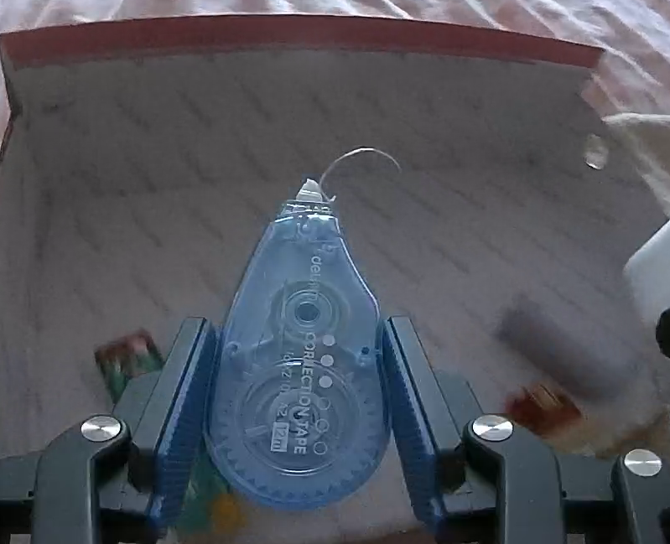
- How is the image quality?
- Somewhat soft and grainy
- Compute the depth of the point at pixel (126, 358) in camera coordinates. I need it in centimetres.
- 17.1 cm
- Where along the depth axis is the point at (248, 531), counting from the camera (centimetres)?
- 15.3 cm
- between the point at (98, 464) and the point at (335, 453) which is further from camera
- The point at (335, 453)
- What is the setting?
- It looks like the inside of a shallow grey box with a reddish rim.
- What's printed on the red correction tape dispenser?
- The dispenser is blue, not red; it says "CORRECTION TAPE"
